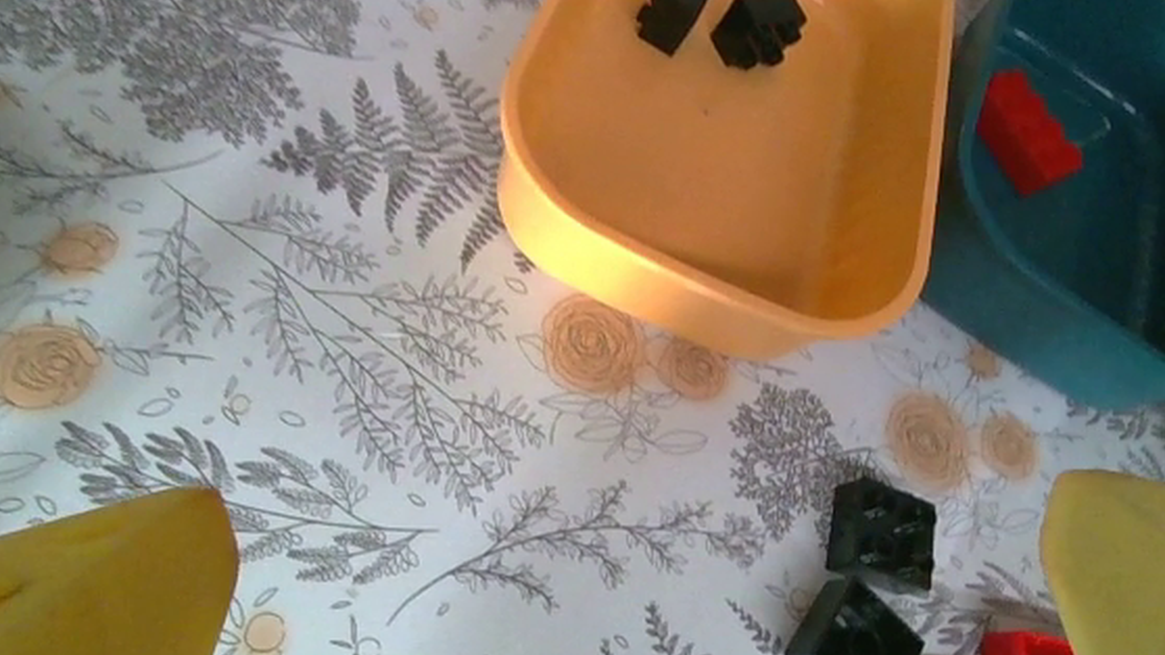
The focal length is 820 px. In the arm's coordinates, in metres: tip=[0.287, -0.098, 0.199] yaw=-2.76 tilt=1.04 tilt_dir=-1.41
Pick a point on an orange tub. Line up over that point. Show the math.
Orange tub: pixel (746, 211)
Going straight down, the gripper lands at: (418, 640)
Offset right in the image: about 0.118 m
Offset up in the image: about 0.169 m
Image right, in the arm's axes = (cos(yaw), sin(yaw)) = (cos(-2.76), sin(-2.76)) = (-0.928, -0.372)
Image up, in the arm's axes = (-sin(yaw), cos(yaw)) = (0.372, -0.928)
Move = offset right * image right + offset up * image up = 0.118 * (-0.928, -0.372) + 0.169 * (0.372, -0.928) = (-0.047, -0.201) m
New position = tip + move = (0.287, -0.098) + (-0.047, -0.201) = (0.240, -0.299) m
Distance to move = sqrt((-0.047)^2 + (-0.201)^2) = 0.206 m
Lined up before moving (within 0.02 m)? 0.206 >= 0.02, so no
